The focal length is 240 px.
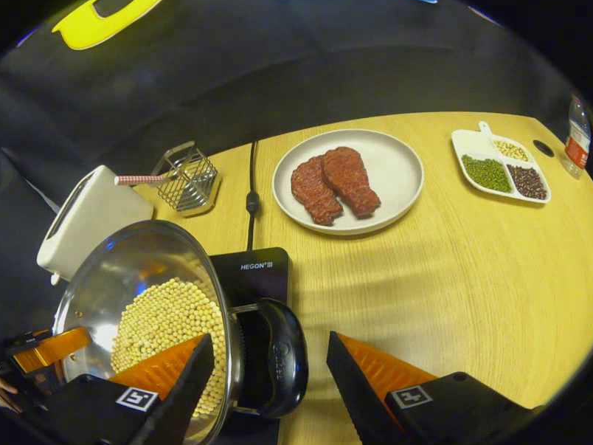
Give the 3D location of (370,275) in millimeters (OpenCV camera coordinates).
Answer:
(80, 62, 238)

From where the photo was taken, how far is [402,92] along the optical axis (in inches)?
14.74

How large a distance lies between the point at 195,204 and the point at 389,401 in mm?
377

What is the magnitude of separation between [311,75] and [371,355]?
471 mm

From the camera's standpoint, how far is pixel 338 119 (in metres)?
0.447

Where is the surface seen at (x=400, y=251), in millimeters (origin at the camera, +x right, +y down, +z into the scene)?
(116, 34, 244)

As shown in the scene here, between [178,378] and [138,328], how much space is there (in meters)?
0.178

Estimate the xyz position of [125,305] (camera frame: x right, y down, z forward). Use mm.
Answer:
(-210, 113, 219)

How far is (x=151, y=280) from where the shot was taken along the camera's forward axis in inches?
8.99

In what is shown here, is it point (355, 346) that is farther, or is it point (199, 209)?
point (199, 209)

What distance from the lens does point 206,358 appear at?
0.113 meters

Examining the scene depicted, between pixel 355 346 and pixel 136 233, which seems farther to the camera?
pixel 136 233

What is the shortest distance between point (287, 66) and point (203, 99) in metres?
0.181

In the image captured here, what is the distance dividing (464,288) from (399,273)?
0.253ft

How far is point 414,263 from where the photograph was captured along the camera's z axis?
23.0cm

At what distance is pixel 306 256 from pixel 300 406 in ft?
0.630

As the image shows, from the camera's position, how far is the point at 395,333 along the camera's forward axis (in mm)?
191

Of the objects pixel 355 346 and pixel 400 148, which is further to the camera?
pixel 400 148

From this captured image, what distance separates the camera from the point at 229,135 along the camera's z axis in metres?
0.473

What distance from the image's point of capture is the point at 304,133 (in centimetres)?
45.6

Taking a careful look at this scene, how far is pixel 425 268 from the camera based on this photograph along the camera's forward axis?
0.221 metres

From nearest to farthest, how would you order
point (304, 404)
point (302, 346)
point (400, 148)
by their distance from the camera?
point (302, 346)
point (304, 404)
point (400, 148)

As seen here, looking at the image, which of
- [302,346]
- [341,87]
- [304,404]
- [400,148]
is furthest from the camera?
[341,87]
